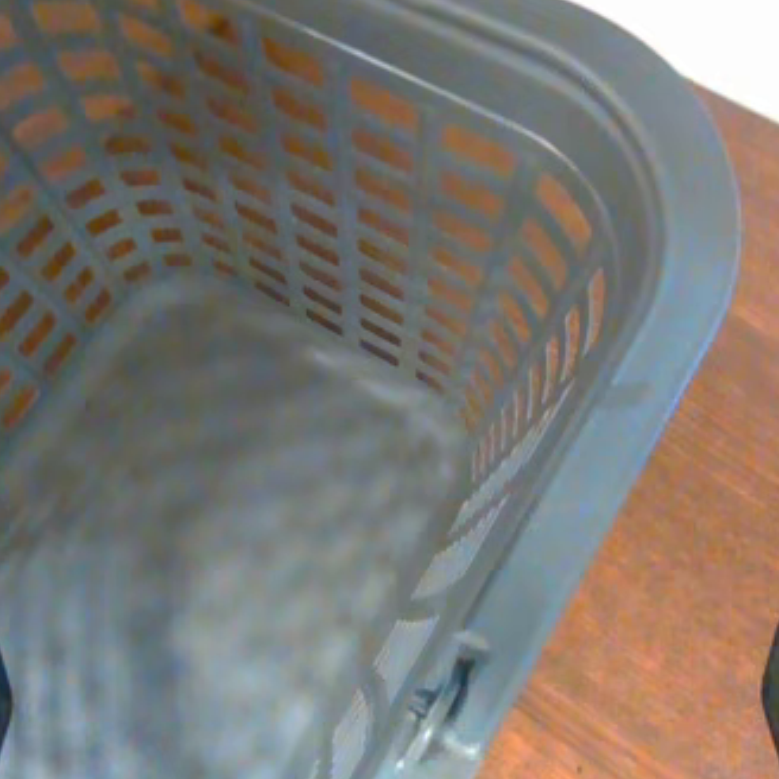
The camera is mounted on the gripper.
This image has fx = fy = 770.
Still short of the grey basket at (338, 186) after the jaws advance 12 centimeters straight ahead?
yes
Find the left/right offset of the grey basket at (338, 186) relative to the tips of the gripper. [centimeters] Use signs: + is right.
-2.3
